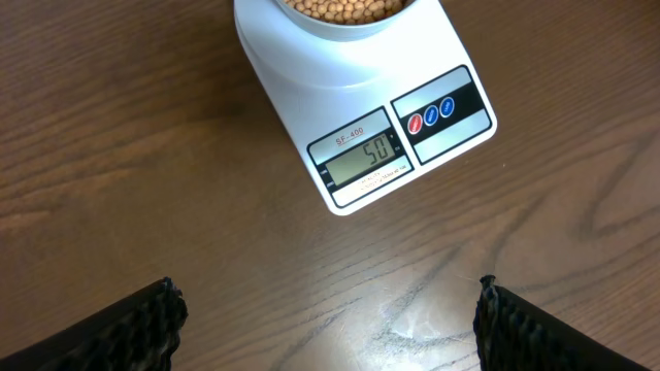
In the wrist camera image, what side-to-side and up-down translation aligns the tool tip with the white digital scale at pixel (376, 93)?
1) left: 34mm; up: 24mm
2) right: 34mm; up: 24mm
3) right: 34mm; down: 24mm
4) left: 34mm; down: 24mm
2
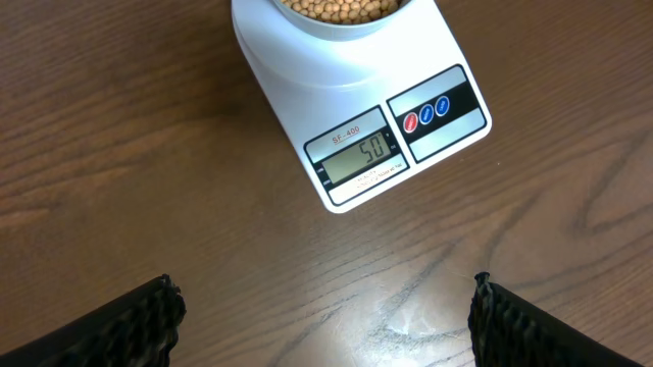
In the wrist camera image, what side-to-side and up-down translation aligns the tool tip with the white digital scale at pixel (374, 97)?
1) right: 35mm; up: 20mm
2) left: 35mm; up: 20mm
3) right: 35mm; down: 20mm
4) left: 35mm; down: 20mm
1
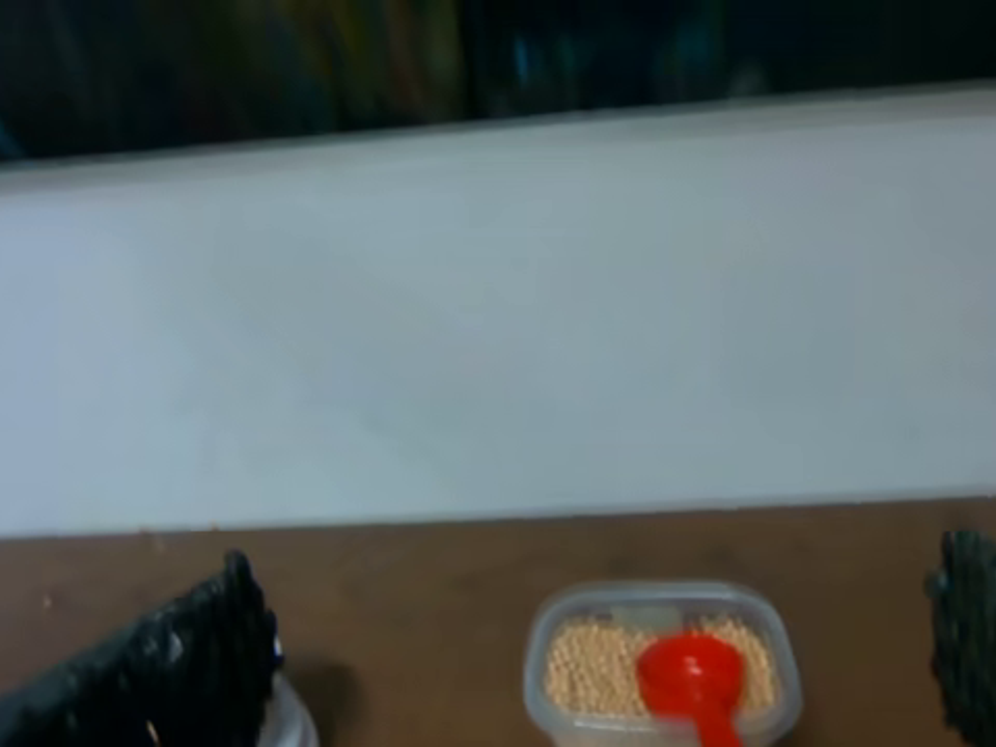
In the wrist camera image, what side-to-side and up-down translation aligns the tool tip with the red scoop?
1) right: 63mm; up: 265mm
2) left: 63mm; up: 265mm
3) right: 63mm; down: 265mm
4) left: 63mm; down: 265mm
3
